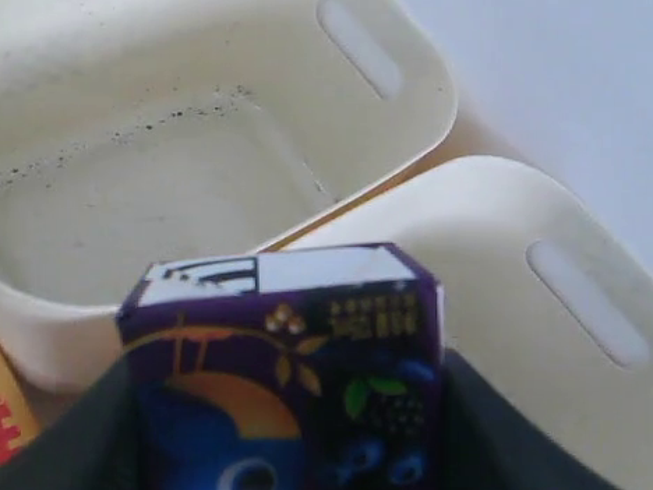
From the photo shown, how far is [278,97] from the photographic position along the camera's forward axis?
1.495ft

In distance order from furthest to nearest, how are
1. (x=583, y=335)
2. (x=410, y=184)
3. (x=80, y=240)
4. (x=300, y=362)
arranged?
(x=80, y=240) > (x=583, y=335) > (x=410, y=184) > (x=300, y=362)

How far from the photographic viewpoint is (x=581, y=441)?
1.192 feet

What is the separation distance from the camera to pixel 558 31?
0.302 meters

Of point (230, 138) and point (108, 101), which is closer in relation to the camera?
point (108, 101)

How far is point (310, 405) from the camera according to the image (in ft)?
0.312

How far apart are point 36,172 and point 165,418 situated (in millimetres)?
346

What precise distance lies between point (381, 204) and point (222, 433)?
0.215 meters

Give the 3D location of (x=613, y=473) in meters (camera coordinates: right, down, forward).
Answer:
(0.131, 0.105, 0.331)

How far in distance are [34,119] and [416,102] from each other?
0.214 m

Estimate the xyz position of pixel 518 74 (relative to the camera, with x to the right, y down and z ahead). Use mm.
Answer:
(91, -81, 328)

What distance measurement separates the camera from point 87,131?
1.369 feet

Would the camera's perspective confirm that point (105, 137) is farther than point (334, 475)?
Yes

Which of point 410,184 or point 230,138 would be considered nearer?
point 410,184

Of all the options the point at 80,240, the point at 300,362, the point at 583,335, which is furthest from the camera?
the point at 80,240

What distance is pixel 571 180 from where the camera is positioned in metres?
0.333

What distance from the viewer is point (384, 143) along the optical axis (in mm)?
384

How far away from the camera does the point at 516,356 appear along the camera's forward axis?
392 mm

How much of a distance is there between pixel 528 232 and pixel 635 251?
0.052 meters

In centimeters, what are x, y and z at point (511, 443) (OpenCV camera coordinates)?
(2.3, 2.5, 8.8)

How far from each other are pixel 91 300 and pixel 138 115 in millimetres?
129

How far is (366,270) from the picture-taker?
3.84 inches

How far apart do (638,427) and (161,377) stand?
0.973 feet
